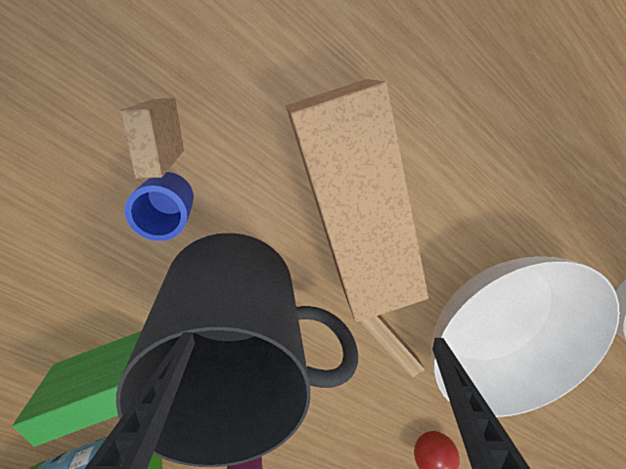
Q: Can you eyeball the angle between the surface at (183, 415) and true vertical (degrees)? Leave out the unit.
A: 0
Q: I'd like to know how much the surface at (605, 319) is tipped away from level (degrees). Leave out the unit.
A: 75
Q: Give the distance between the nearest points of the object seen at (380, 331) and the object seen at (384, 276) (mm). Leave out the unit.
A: 14
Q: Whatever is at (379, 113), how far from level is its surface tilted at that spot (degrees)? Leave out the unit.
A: 0
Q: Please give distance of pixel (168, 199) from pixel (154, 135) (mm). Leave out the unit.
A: 81
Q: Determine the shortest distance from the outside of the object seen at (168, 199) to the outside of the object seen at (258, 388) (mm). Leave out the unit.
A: 19
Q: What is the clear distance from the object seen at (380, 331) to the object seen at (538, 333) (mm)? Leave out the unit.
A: 15
